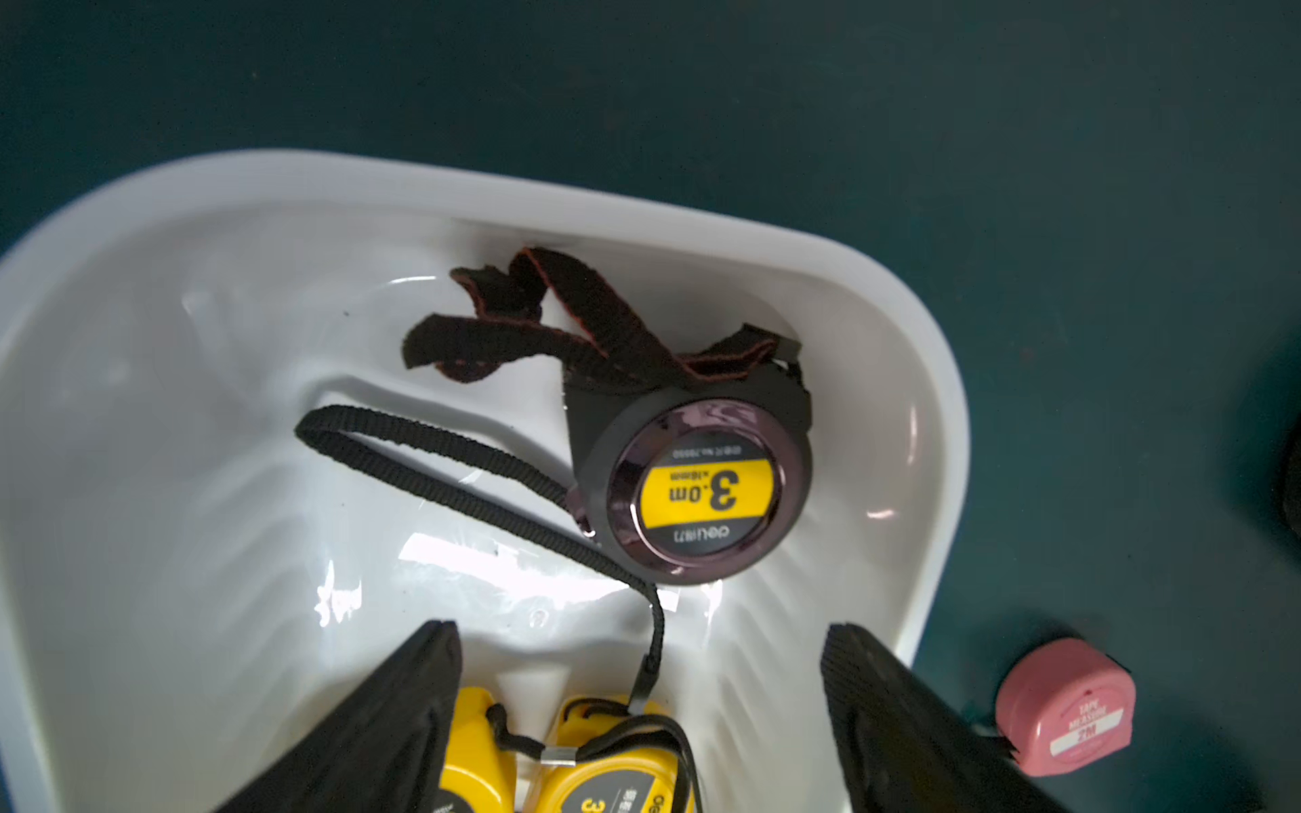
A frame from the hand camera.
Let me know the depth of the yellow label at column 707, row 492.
4.4 in

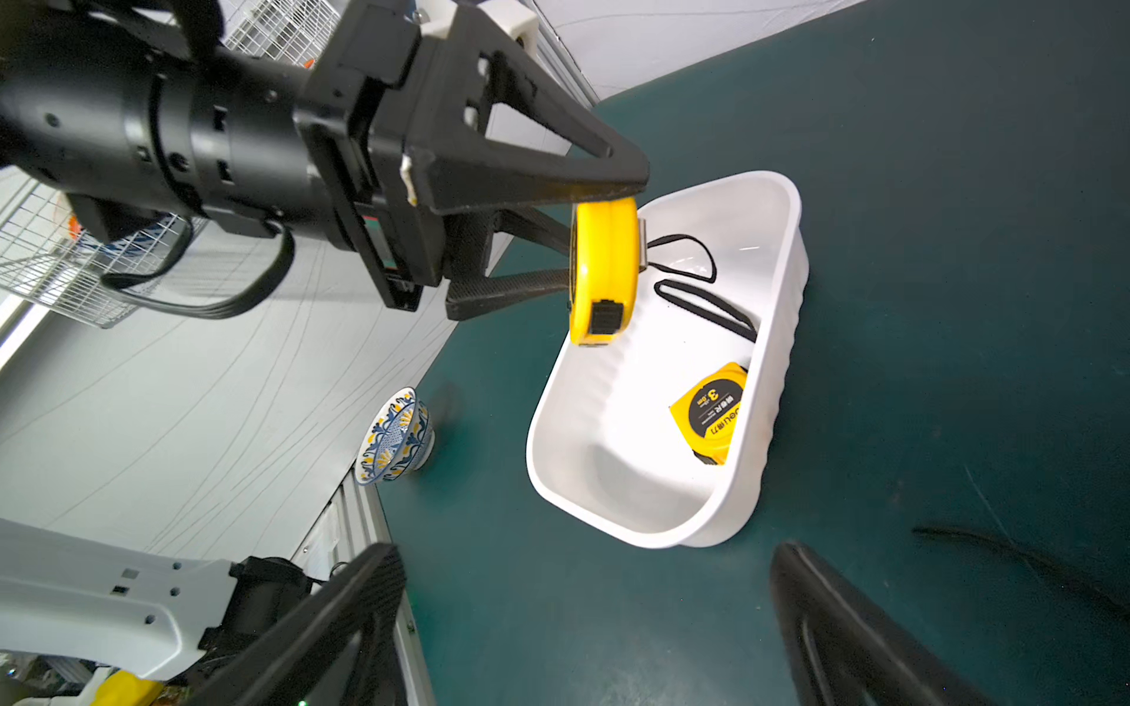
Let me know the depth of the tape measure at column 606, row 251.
5.5 in

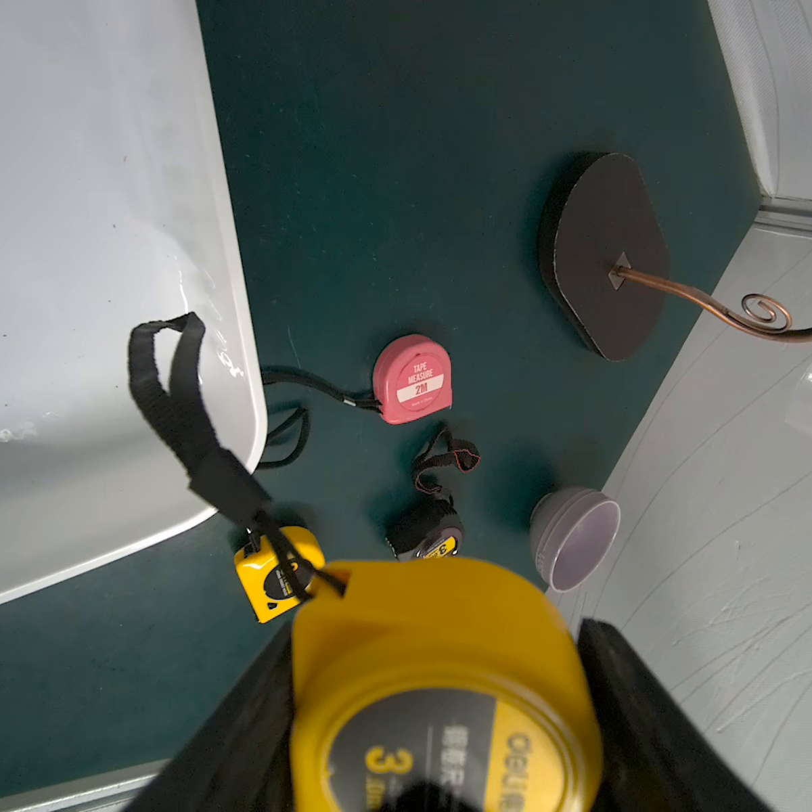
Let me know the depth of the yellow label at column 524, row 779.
2.7 in

